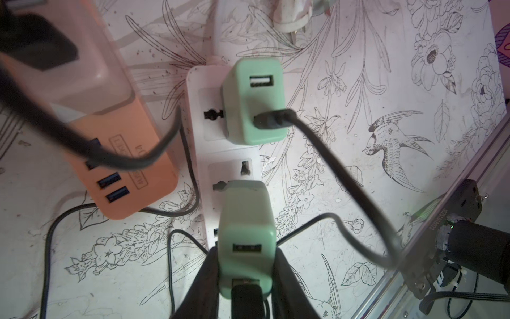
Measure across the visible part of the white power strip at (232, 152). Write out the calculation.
Real size ~ 4.8 cm
Endpoints: (194, 158), (258, 149)
Size in the image = sqrt((258 - 194)**2 + (158 - 149)**2) = 65 px
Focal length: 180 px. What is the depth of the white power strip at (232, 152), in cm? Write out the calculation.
Depth = focal length * real size / size in the image = 180 * 4.8 / 65 = 13.3 cm
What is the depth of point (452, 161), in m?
0.29
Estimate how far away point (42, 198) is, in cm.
12.4
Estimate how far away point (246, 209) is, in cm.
8.3
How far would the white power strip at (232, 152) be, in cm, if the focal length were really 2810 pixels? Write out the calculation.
Depth = focal length * real size / size in the image = 2810 * 4.8 / 65 = 207.5 cm
